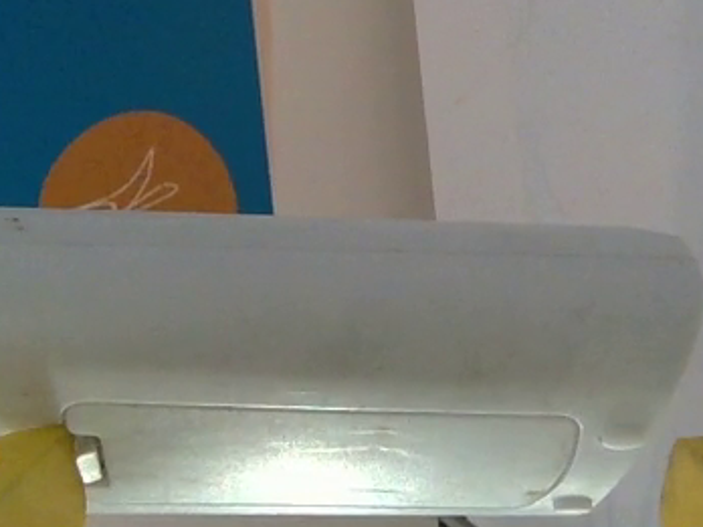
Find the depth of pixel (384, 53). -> Around 72 cm
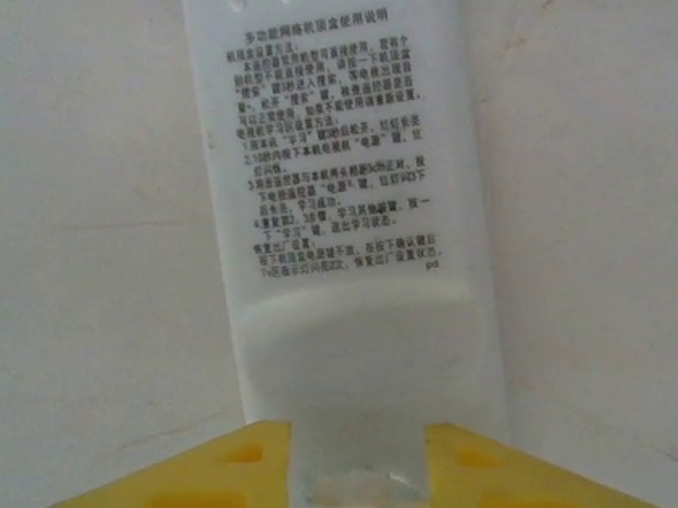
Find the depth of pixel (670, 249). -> Around 12 cm
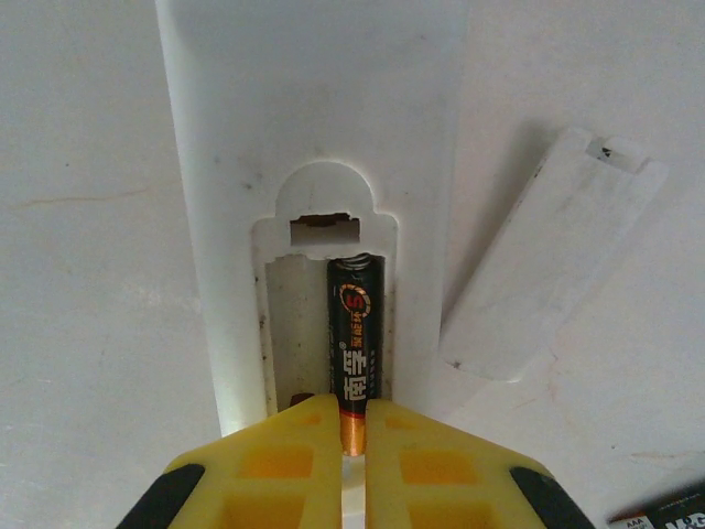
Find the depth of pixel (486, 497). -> Around 6 cm
